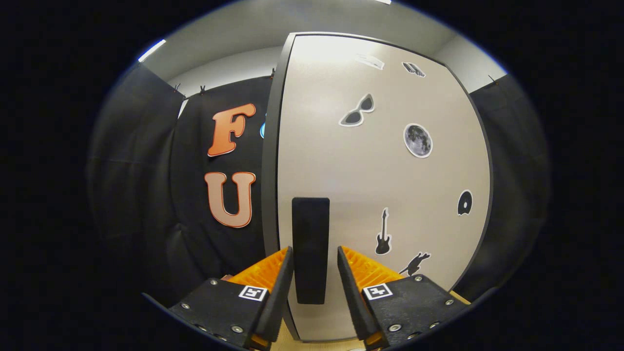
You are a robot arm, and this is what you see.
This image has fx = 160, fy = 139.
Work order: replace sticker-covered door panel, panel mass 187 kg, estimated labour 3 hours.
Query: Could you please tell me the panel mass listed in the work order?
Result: The panel mass listed is 187 kg.
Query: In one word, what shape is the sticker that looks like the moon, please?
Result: Round
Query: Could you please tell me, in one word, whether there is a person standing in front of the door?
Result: No
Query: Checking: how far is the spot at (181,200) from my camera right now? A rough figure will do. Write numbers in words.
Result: Six hundred thirty-three millimetres
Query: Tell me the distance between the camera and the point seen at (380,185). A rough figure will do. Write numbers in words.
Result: One hundred fifty-two millimetres
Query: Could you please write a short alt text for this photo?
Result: A robot gripper faces a pale door decorated with stickers, beside a dark curtain with large letters on it.
